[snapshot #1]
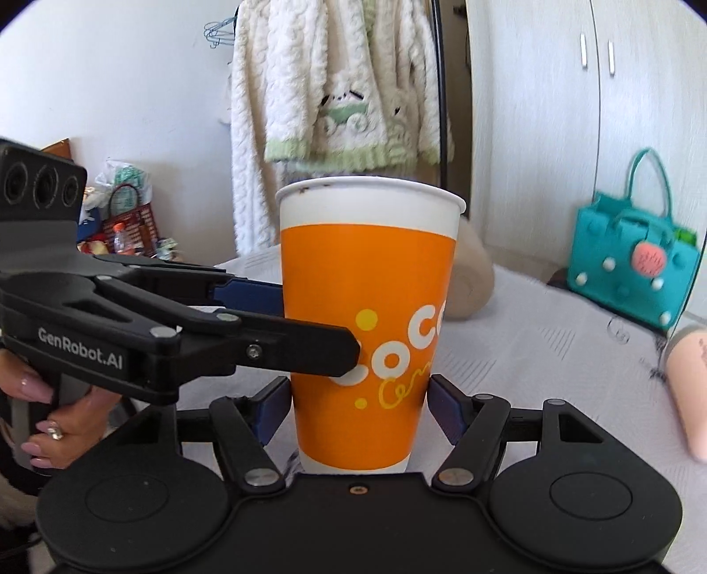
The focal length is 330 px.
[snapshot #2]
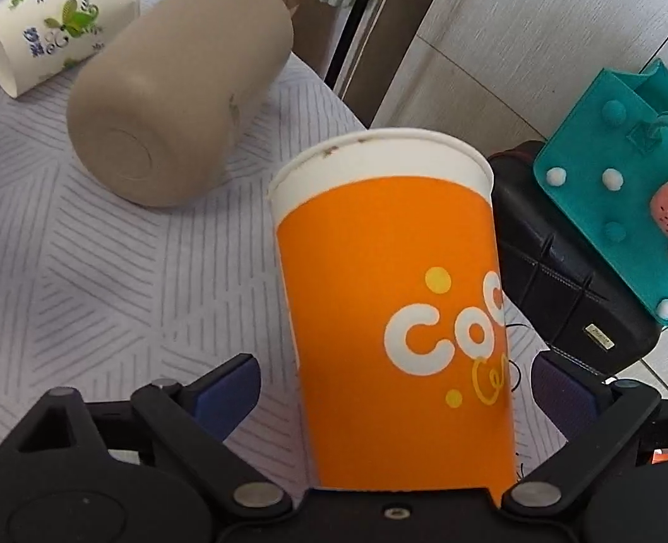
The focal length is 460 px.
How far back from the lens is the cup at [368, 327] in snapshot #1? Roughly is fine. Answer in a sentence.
Looking through the camera, the cup at [368, 327] in snapshot #1 is about 0.10 metres away.
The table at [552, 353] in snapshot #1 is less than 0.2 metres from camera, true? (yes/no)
no
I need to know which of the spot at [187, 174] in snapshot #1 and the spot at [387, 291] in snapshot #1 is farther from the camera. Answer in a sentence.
As for the spot at [187, 174] in snapshot #1 and the spot at [387, 291] in snapshot #1, the farther away is the spot at [187, 174] in snapshot #1.
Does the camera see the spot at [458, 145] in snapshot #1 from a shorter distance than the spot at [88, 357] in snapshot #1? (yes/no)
no
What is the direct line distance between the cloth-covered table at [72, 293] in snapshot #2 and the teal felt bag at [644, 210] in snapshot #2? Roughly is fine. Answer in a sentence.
Going straight from the cloth-covered table at [72, 293] in snapshot #2 to the teal felt bag at [644, 210] in snapshot #2 covers 0.55 metres.
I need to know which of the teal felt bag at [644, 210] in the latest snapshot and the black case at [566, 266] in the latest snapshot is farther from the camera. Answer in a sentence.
Out of the teal felt bag at [644, 210] in the latest snapshot and the black case at [566, 266] in the latest snapshot, the one further from the camera is the black case.
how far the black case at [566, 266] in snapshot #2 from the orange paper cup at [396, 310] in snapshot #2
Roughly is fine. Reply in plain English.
Straight-line distance, the black case at [566, 266] in snapshot #2 to the orange paper cup at [396, 310] in snapshot #2: 0.50 metres.
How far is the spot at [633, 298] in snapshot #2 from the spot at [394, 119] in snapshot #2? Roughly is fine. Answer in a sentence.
A straight line from the spot at [633, 298] in snapshot #2 to the spot at [394, 119] in snapshot #2 would be 0.57 metres long.
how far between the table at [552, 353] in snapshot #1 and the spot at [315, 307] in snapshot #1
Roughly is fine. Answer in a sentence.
A straight line from the table at [552, 353] in snapshot #1 to the spot at [315, 307] in snapshot #1 would be 0.24 metres long.
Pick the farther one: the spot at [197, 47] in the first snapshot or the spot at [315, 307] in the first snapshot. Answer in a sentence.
Of the spot at [197, 47] in the first snapshot and the spot at [315, 307] in the first snapshot, the more remote from the camera is the spot at [197, 47] in the first snapshot.
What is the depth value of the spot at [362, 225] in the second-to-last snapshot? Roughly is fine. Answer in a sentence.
The distance between the lens and the spot at [362, 225] in the second-to-last snapshot is 0.09 metres.
